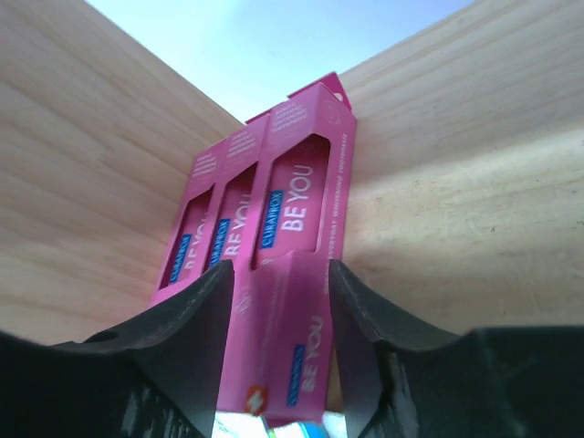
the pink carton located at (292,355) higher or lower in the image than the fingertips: lower
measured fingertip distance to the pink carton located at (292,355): 3 cm
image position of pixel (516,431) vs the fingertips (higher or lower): lower
